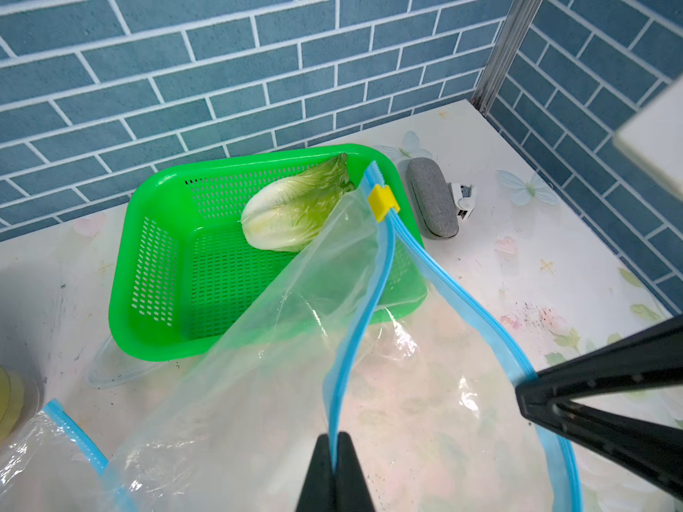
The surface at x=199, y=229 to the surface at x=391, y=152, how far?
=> Approximately 15.0 inches.
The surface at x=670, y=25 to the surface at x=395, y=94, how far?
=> Approximately 14.6 inches.
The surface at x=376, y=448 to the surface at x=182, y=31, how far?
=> Approximately 21.5 inches.
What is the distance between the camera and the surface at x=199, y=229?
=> 18.5 inches, roughly.
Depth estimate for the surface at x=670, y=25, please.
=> I'd say 16.0 inches.
